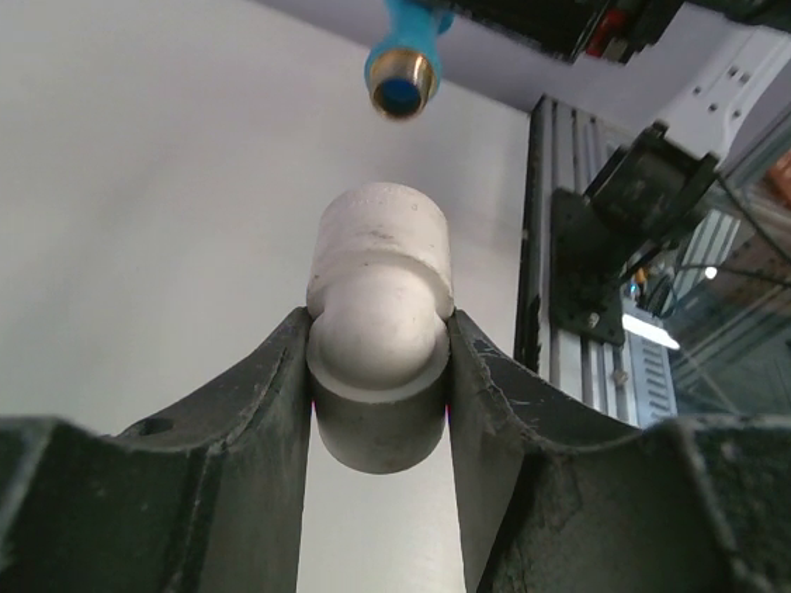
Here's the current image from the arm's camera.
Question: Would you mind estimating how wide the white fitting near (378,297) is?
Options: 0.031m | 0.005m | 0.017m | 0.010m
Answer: 0.031m

